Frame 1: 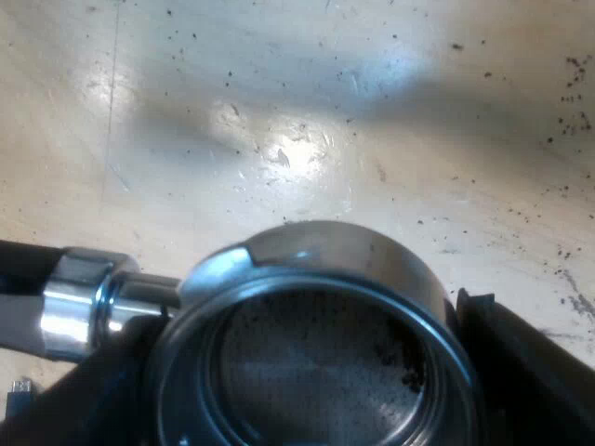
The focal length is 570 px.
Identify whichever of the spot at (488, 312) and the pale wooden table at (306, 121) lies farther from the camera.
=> the pale wooden table at (306, 121)
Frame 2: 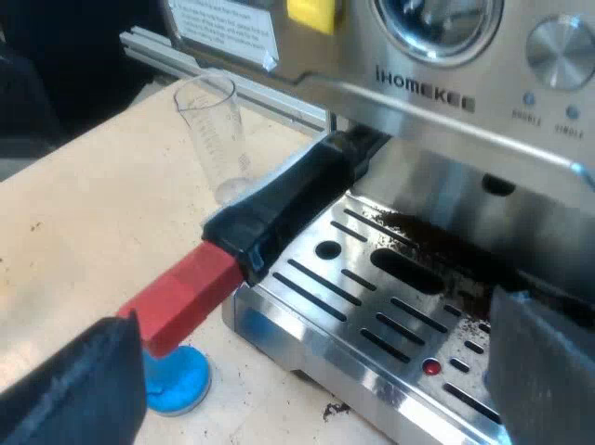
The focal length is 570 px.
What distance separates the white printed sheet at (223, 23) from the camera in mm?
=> approx. 249 mm
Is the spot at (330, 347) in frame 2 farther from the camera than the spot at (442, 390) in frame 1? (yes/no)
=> yes
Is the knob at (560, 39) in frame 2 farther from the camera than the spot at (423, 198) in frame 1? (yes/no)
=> no
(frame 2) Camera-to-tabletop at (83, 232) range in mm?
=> approx. 543 mm
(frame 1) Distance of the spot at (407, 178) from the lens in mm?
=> approx. 244 mm
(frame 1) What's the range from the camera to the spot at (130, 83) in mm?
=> approx. 262 mm
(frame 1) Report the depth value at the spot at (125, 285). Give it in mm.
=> approx. 124 mm
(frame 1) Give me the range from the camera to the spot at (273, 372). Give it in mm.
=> approx. 124 mm
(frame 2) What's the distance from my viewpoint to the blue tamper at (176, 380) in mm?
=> approx. 391 mm
